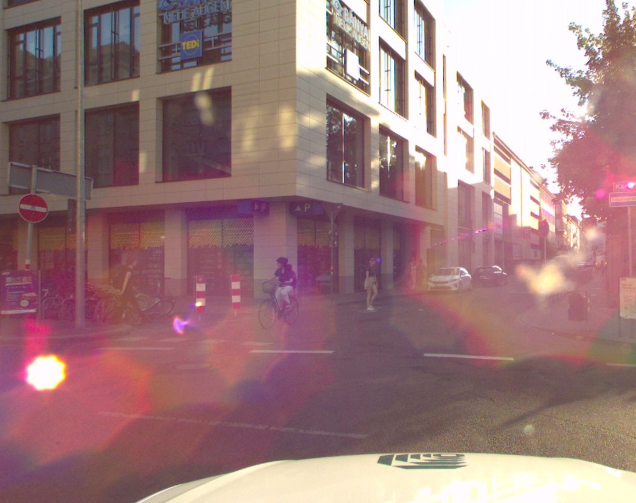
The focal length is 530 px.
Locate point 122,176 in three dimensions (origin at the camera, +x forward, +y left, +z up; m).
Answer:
(56.49, 18.23, 7.29)

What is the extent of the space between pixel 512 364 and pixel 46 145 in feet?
202

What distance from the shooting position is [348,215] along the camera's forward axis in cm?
2559

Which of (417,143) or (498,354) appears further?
(417,143)

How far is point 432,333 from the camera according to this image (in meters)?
11.5

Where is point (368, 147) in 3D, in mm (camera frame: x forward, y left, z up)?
(24791, -2565, 4772)

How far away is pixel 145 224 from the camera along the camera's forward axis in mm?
25440

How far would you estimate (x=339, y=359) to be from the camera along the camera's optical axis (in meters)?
8.45

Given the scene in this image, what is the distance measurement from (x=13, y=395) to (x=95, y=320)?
26.9 ft

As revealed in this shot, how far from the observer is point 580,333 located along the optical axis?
431 inches

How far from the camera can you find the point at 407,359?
8.31 meters

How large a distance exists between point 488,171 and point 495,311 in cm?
3831

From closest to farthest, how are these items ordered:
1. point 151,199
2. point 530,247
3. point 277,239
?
point 277,239
point 151,199
point 530,247

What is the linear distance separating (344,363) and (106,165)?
5530 centimetres

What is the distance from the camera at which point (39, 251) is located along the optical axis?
96.3 feet

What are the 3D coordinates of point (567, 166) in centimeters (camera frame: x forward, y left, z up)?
(1741, -882, 294)

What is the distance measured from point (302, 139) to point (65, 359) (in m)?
12.1

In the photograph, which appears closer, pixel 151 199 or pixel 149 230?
pixel 151 199

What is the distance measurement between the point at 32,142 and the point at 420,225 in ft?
158

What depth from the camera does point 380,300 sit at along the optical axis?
2307 centimetres

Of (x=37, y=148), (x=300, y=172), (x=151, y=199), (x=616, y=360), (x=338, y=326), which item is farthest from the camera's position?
(x=37, y=148)

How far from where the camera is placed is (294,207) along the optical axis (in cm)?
2134

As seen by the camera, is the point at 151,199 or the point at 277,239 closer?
the point at 277,239
